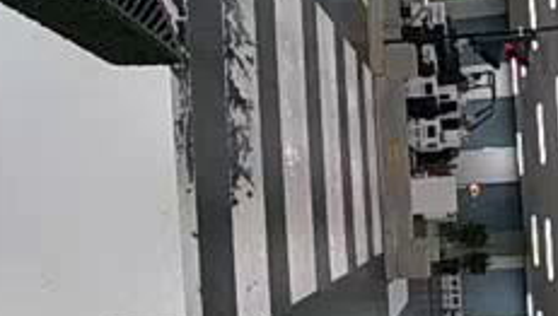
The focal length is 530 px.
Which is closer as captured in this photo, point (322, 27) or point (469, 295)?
point (322, 27)

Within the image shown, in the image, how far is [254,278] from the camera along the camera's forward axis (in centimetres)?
273.0

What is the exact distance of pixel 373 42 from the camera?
6.513 m

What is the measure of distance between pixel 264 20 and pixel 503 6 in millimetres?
11516

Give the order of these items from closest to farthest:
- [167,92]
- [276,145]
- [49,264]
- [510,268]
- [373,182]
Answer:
[49,264], [167,92], [276,145], [373,182], [510,268]

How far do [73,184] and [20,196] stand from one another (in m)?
0.060

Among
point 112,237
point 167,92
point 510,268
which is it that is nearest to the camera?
point 112,237

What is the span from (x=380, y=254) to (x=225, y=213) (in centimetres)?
401.6

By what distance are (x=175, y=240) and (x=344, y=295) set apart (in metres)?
3.950

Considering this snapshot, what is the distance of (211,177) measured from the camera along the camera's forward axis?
239.0 centimetres

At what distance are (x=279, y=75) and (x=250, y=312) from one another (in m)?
1.469

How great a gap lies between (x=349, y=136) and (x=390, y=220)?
83.93 inches

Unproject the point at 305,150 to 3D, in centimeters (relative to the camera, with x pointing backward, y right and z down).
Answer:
(-370.8, 19.7, -4.8)

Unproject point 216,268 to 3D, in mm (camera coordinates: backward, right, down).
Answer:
(-2358, -267, 491)

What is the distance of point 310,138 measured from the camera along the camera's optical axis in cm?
386.2

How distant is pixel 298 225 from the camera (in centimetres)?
342.4

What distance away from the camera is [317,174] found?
3.917 meters

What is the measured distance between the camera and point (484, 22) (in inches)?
505.18

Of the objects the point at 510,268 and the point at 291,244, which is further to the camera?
the point at 510,268

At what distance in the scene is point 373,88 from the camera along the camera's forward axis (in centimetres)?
652.6

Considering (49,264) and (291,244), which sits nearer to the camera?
(49,264)

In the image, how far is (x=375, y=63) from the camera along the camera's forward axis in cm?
651.7

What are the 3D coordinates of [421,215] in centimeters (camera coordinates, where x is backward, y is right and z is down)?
(-897.0, 251.4, 102.1)
